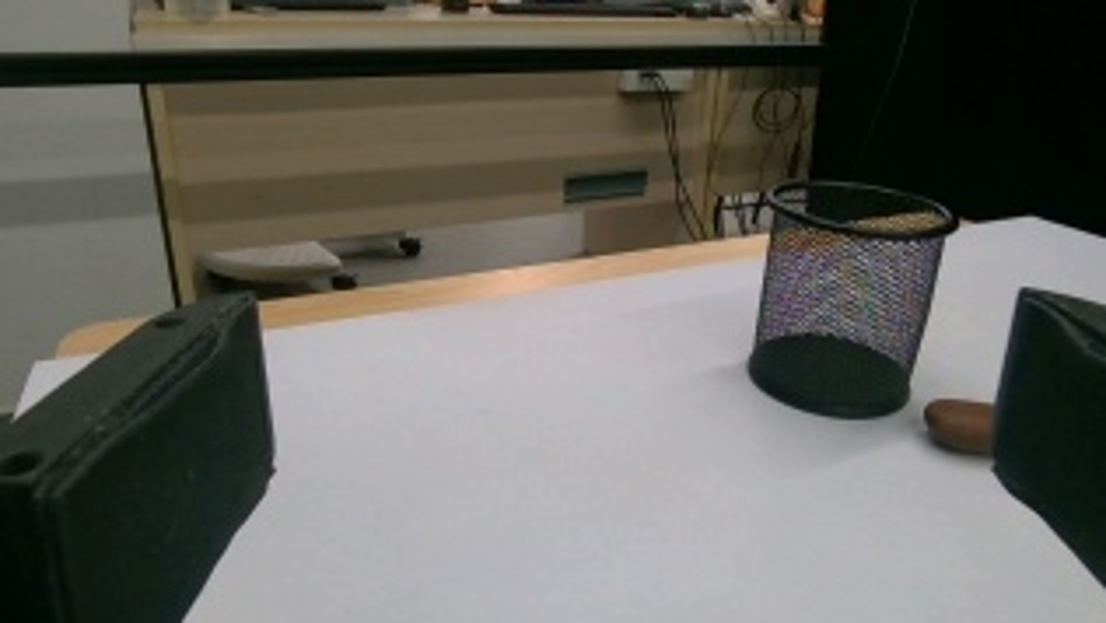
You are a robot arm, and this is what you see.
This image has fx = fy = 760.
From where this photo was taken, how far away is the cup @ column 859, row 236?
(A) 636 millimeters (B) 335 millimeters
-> (B)
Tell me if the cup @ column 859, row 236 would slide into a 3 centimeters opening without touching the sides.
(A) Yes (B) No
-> (B)
